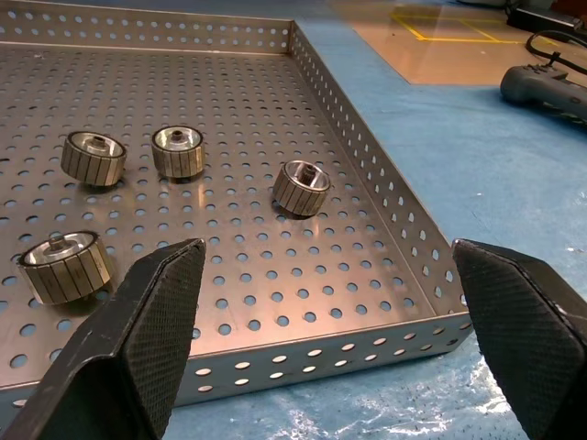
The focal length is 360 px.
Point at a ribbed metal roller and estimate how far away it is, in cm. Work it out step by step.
Pixel: (68, 266)
Endpoints: (52, 237), (80, 296)
Size in pixels = √((80 - 52)² + (296 - 237)²) = 65 px
Physical size ≈ 3.1 cm
Depth = focal length × physical size / size in pixels = 360 × 3.1 / 65 = 17.2 cm
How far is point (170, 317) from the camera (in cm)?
7.4
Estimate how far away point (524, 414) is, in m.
0.070
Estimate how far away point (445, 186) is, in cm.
29.5
